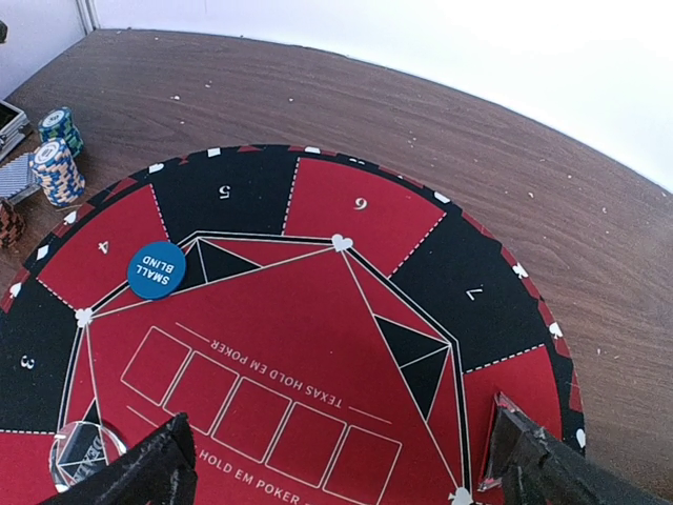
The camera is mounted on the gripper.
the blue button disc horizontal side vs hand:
left
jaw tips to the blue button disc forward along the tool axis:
153 mm
